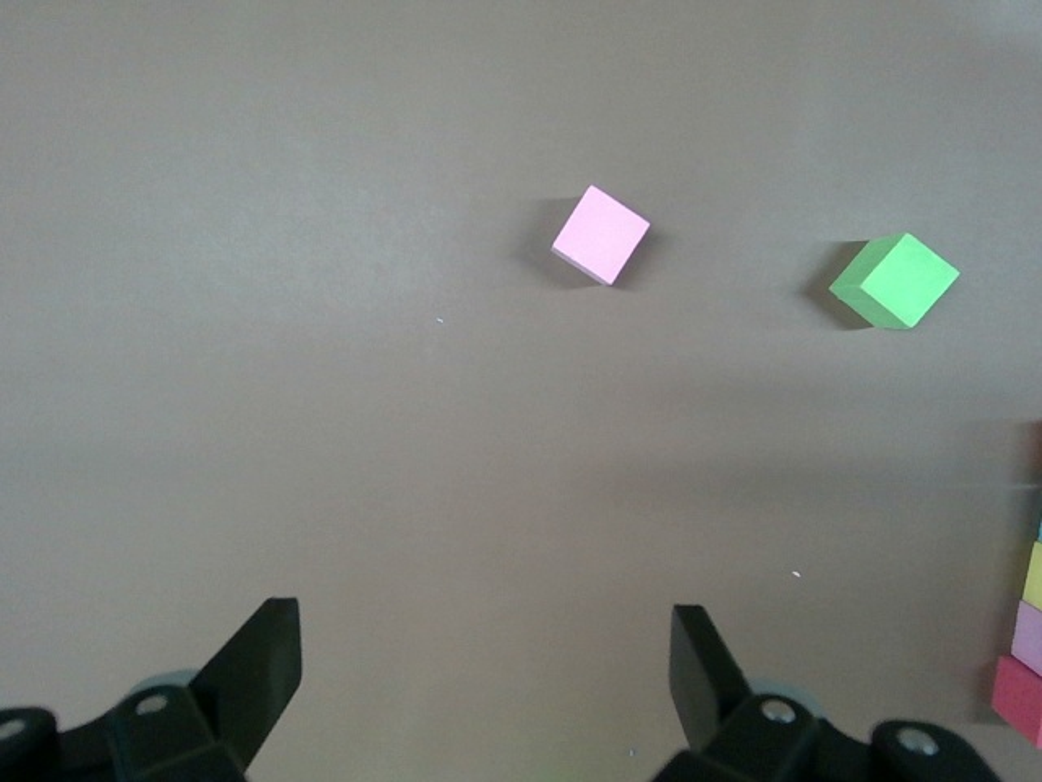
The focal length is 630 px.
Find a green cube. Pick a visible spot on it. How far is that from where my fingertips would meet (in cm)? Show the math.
Where the fingertips would meet: at (486, 636), depth ≈ 16.4 cm
Green cube: at (894, 281), depth ≈ 53.3 cm
Forward = object depth - fingertip depth = 53.3 - 16.4 = 36.9 cm
Right of the fingertips ≈ 32.4 cm
Down from the fingertips ≈ -16.2 cm
Total distance = sqrt(forward^2 + right^2 + down^2) = sqrt(36.9^2 + 32.4^2 + (-16.2)^2) = 51.7 cm
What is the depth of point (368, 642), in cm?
65.4
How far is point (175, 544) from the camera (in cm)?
64.2
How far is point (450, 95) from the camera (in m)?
0.574
